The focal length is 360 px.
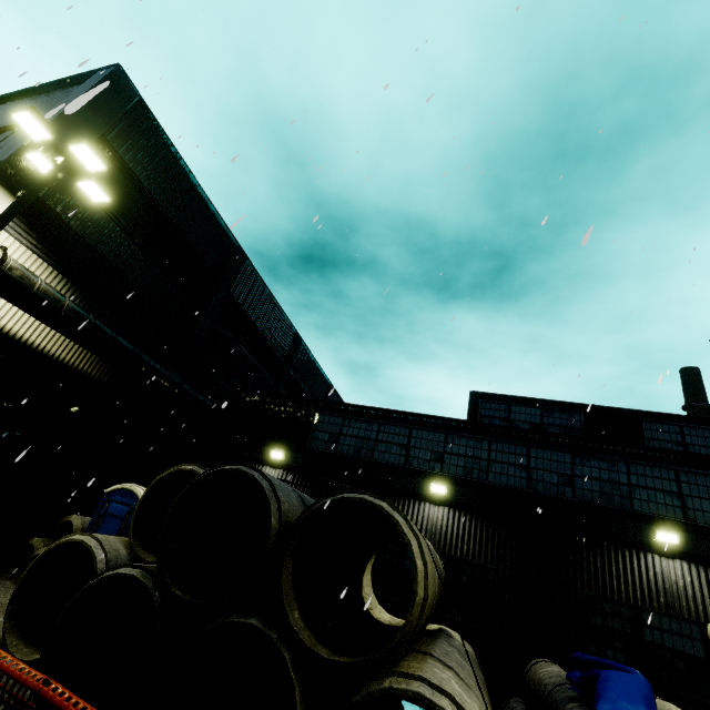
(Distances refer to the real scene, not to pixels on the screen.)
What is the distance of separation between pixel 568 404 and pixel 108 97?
67.2 ft

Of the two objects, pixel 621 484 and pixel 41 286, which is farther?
pixel 621 484

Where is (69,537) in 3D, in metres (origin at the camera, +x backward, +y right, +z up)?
(-6.98, -5.61, -3.59)

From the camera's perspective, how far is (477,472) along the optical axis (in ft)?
38.2

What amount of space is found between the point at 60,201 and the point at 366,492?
1302cm

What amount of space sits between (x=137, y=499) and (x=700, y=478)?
1588 centimetres

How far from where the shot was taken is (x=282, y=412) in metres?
14.6

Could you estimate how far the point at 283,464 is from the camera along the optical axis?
43.8 ft

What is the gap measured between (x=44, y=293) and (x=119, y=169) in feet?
19.5

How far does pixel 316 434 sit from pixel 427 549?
29.2 ft

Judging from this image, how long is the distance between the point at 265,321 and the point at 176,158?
9532 millimetres

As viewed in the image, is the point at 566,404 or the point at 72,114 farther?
the point at 566,404

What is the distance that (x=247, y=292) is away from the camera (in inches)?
789

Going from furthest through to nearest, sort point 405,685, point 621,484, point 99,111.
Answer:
point 99,111
point 621,484
point 405,685

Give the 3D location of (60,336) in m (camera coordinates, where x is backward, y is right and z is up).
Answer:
(-11.41, -9.47, 0.59)

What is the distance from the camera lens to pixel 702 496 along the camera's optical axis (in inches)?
388

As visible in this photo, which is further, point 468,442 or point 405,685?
point 468,442

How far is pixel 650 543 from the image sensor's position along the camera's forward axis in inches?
375

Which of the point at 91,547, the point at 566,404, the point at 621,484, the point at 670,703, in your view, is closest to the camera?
the point at 91,547

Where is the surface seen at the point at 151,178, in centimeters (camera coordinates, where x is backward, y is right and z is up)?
(-1391, -797, 693)

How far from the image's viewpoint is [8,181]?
9.71 meters

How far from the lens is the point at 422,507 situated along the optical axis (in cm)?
1138

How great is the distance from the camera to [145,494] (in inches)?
303
